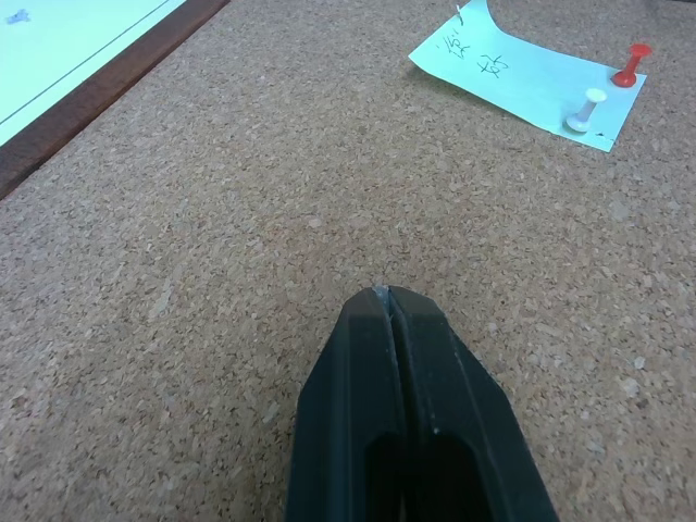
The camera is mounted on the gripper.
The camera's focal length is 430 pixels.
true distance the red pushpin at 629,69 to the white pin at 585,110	3.5 centimetres.
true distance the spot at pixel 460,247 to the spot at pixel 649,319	4.8 centimetres.
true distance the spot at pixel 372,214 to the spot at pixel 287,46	10.1 centimetres.
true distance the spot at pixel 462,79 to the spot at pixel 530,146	4.1 centimetres.
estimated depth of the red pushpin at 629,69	15.4 centimetres.
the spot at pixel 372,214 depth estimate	12.3 centimetres.
